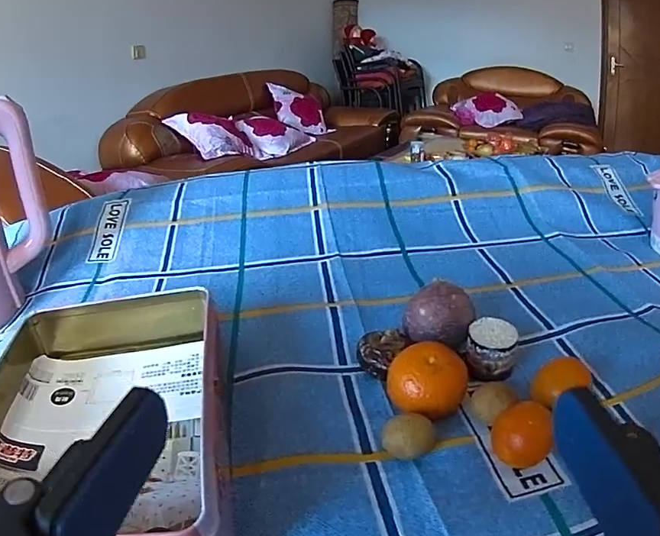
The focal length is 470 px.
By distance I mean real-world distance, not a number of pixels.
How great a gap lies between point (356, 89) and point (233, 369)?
13.051 ft

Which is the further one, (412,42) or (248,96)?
(412,42)

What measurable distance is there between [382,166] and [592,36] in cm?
407.8

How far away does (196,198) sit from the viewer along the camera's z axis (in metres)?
0.511

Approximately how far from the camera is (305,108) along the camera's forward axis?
3.169m

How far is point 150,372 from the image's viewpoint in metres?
0.305

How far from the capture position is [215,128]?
2321 mm

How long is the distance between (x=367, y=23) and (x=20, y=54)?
3.397 metres

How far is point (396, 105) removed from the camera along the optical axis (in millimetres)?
3845

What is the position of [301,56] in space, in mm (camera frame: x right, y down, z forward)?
(-278, -1902, 3919)

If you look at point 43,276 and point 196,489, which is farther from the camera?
point 43,276

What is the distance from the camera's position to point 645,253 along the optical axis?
422 mm

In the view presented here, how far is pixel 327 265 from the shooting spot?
0.431 m

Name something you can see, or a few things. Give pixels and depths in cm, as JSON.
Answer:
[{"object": "round purple fruit", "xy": [438, 314], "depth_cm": 29.0}, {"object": "large orange", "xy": [427, 378], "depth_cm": 24.5}]

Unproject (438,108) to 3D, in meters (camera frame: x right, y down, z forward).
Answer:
(0.866, -1.281, 3.535)

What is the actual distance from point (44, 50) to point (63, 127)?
1.471 feet

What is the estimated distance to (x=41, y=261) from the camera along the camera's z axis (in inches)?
18.15

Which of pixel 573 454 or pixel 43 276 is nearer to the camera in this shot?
pixel 573 454
